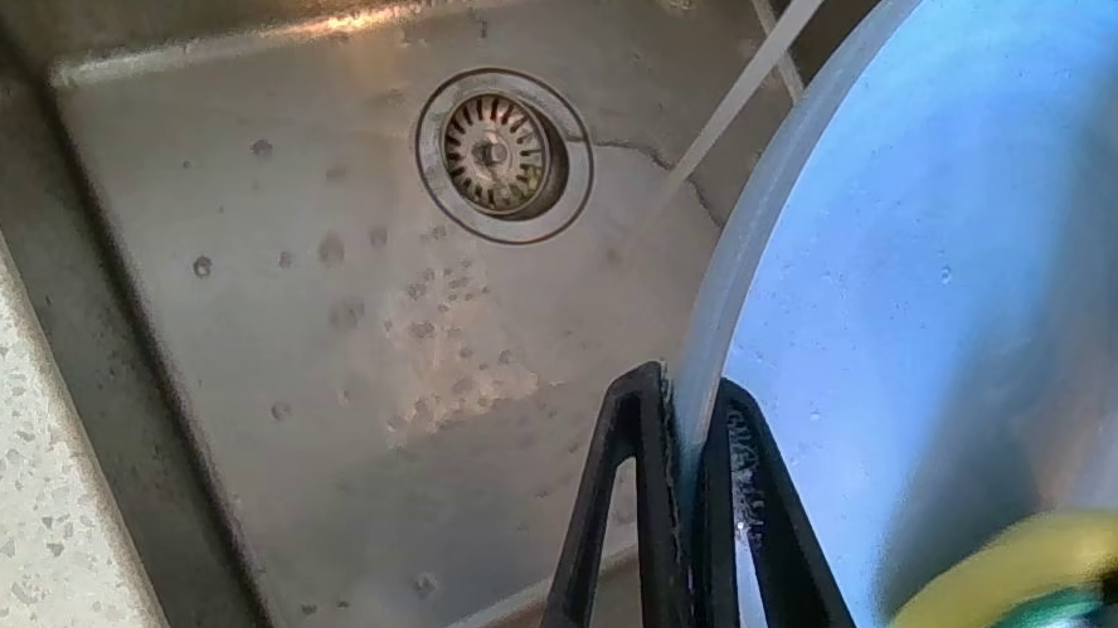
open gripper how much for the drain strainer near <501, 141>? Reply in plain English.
Edge to edge, the drain strainer near <501, 141> spans 11.6cm.
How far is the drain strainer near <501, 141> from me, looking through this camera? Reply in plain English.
The range from the camera to the drain strainer near <501, 141> is 53.6cm.
